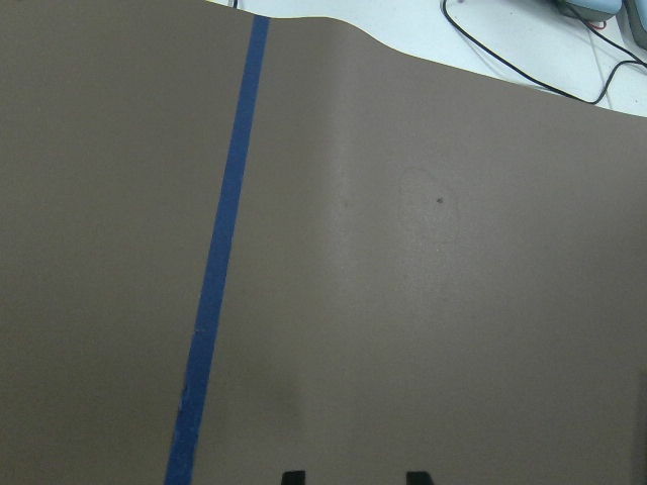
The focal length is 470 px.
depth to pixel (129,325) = 206 millimeters.
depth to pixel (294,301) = 231 millimeters.
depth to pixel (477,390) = 236 millimeters.
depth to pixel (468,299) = 258 millimeters.
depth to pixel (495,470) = 221 millimeters.
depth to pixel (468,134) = 314 millimeters.
